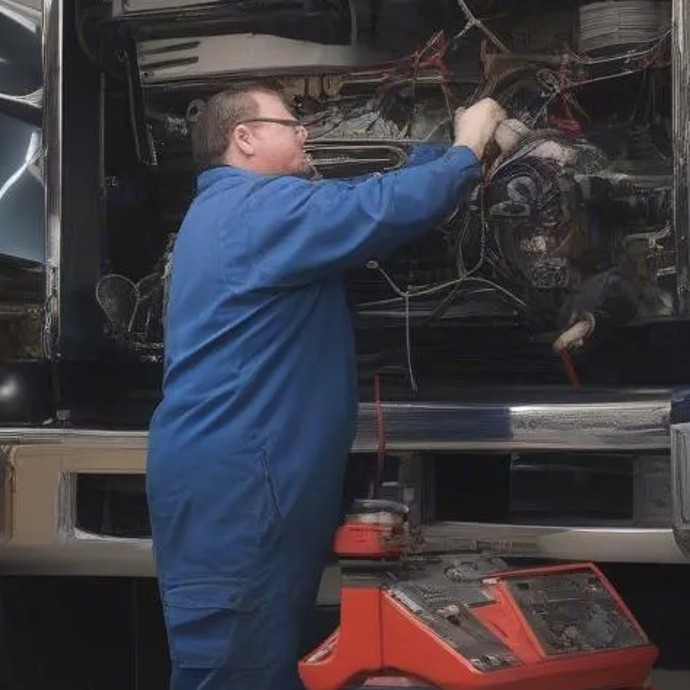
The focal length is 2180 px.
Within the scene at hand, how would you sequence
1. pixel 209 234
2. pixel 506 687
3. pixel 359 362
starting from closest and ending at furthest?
pixel 506 687 → pixel 209 234 → pixel 359 362

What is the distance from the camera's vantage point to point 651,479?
3.61 m

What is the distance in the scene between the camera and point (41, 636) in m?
4.78

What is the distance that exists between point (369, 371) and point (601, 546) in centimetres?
96

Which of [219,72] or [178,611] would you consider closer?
[178,611]

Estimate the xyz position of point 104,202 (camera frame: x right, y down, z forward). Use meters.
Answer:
(-0.49, -0.29, 4.49)

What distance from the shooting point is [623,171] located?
3981 millimetres

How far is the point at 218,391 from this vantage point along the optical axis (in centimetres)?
370

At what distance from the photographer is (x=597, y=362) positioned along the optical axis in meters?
4.20

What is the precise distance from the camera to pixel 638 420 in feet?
11.8

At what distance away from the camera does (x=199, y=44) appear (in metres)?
4.36

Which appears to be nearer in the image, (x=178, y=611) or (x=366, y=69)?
(x=178, y=611)

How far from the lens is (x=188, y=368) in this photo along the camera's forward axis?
380 cm

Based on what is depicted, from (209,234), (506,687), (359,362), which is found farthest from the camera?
(359,362)

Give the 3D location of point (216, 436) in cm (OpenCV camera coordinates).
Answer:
(-22, 15, 367)

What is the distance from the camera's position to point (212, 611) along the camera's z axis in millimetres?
3605

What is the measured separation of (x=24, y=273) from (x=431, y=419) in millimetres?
1801

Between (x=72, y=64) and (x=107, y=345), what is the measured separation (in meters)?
0.57

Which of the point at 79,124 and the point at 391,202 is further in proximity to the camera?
the point at 79,124

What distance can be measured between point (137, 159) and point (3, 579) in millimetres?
944

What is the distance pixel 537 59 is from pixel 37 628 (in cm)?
167

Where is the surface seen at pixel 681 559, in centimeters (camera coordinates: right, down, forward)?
(54, 34, 349)

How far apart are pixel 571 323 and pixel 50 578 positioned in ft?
4.66
